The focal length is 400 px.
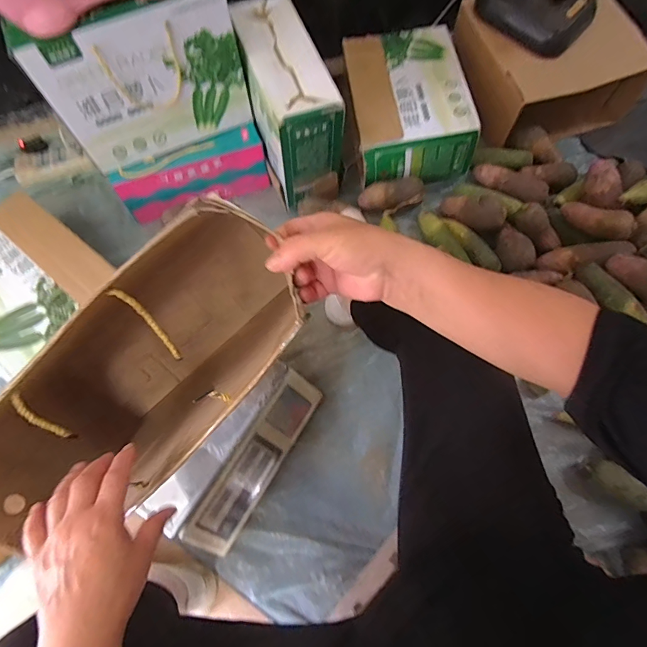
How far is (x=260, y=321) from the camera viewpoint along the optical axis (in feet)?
2.080

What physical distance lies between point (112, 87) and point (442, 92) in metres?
0.685

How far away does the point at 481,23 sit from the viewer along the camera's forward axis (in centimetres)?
96.7

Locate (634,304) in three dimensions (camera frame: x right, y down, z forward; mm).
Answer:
(583, -36, 750)

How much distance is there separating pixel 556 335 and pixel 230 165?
2.661ft

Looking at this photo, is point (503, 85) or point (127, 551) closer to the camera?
point (127, 551)

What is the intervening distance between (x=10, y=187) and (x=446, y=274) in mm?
1170

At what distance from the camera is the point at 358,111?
3.030 feet

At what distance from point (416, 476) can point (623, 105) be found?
46.03 inches

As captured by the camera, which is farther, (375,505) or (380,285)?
(375,505)

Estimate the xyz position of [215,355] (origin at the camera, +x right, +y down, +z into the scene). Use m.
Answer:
(-0.171, 0.051, 0.633)

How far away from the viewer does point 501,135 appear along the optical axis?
3.307ft

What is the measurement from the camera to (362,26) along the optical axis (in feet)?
3.302

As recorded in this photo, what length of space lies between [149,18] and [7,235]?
504 millimetres

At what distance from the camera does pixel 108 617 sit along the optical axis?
0.287 metres

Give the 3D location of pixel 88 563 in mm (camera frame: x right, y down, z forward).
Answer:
(-174, 178, 297)

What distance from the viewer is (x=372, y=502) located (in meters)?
0.757

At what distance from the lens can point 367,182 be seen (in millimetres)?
945

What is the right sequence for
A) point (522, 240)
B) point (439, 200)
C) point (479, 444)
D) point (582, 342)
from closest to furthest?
1. point (582, 342)
2. point (479, 444)
3. point (522, 240)
4. point (439, 200)

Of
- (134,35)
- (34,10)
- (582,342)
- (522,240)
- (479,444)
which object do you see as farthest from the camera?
(522,240)

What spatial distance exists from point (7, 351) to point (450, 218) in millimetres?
943

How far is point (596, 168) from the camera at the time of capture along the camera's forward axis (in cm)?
88.0
